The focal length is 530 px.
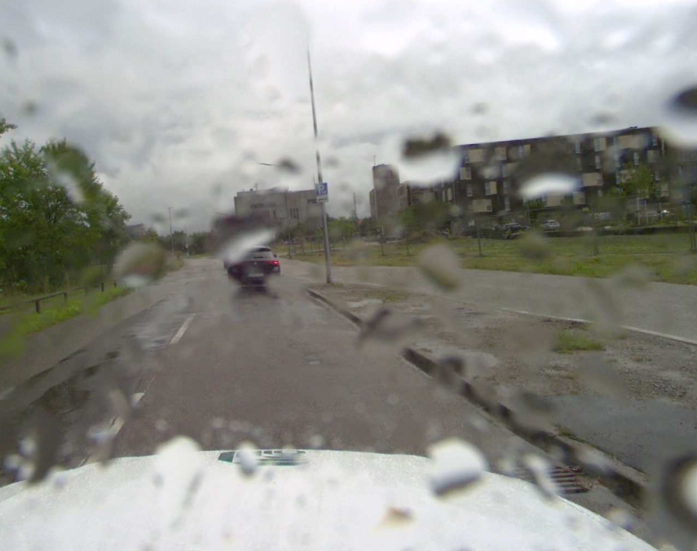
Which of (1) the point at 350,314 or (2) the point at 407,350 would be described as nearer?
(2) the point at 407,350

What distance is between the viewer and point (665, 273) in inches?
461

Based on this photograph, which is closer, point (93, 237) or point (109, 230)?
point (93, 237)

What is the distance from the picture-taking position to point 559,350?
6787 millimetres

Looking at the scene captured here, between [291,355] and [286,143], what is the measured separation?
12.3m

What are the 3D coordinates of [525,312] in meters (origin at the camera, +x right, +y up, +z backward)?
(2.80, -0.58, -9.48)

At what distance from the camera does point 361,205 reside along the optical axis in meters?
18.7

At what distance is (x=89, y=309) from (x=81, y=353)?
755cm

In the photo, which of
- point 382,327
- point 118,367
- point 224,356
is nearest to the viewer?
point 118,367

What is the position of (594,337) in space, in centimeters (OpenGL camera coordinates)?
(284, -70, -701)

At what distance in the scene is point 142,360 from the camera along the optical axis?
22.3 feet

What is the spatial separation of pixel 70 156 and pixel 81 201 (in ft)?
14.0

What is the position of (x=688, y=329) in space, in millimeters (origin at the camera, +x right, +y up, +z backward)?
(3877, -604, -7107)

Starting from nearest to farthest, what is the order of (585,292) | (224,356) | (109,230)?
1. (224,356)
2. (585,292)
3. (109,230)

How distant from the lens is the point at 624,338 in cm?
709

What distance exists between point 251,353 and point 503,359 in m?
3.17

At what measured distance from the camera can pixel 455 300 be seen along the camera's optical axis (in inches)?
456

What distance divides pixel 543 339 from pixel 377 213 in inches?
464

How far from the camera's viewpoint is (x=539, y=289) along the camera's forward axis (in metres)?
11.6

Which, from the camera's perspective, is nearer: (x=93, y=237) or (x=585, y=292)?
(x=585, y=292)

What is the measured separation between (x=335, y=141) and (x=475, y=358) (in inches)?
510

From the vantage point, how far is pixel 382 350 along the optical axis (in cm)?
755

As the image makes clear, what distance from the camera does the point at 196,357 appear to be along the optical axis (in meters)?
6.91
